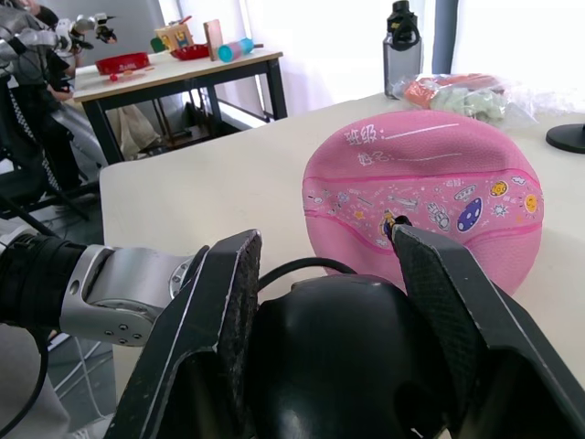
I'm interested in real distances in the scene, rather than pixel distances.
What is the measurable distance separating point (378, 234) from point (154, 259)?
16.2 cm

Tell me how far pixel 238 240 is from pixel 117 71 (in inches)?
68.79

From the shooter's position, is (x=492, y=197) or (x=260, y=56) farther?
(x=260, y=56)

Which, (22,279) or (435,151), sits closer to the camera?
(22,279)

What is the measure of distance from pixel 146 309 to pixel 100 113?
1203mm

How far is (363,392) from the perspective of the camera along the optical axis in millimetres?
63

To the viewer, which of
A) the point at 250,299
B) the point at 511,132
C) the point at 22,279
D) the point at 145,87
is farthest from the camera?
the point at 145,87

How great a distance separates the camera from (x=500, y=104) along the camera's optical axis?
55.2cm

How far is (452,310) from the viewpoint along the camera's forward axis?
6.5 cm

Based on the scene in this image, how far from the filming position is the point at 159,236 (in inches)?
17.85

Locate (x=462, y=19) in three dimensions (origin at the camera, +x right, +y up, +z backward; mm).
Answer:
(406, 471, -849)

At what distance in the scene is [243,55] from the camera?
1.410m

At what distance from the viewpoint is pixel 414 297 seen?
0.085m

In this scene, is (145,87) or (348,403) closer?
(348,403)

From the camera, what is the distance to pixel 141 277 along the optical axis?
0.737ft

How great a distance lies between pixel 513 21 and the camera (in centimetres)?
74.1

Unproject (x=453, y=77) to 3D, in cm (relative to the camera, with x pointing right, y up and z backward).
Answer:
(30.6, 26.4, -67.7)

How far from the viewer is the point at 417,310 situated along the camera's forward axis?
0.259 ft

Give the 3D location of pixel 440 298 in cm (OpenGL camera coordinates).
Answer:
(2.9, -1.6, -7.0)

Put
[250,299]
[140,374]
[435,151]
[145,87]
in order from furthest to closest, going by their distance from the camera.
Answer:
[145,87] > [435,151] > [250,299] > [140,374]

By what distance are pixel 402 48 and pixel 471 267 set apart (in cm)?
79.3

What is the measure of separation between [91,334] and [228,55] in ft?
4.295

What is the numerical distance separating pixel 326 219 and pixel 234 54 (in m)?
1.264
